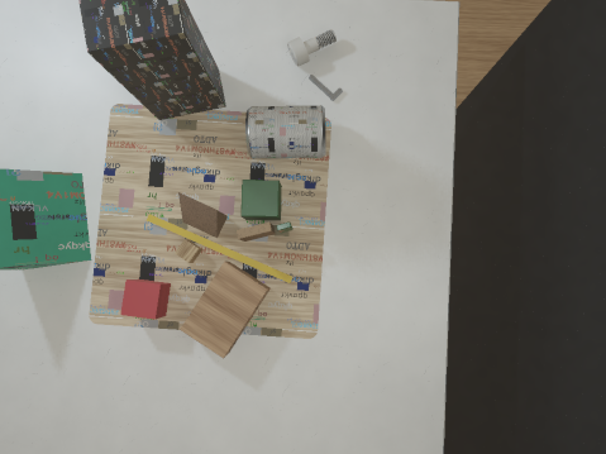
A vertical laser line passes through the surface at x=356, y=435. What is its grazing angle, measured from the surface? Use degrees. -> 90
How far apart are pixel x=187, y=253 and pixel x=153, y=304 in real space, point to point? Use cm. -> 8.4
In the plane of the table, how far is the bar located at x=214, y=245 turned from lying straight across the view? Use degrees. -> 24
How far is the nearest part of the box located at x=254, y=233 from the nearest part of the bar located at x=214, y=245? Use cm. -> 1.9
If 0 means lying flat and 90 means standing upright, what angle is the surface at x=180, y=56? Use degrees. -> 90
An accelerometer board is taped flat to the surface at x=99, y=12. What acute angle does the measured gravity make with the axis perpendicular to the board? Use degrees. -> 0
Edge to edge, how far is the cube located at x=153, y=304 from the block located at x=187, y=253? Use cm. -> 4.3
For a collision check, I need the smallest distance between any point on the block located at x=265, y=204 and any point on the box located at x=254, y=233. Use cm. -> 0.8
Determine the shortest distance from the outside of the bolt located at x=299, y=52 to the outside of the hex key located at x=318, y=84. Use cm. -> 1.8
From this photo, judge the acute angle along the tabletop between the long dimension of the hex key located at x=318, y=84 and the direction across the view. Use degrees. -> 43
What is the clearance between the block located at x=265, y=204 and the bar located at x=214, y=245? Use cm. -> 4.9
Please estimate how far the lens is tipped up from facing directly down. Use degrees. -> 5
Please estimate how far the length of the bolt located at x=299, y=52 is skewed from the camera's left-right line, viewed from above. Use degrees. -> 26
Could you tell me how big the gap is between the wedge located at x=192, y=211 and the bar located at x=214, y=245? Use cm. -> 0.7
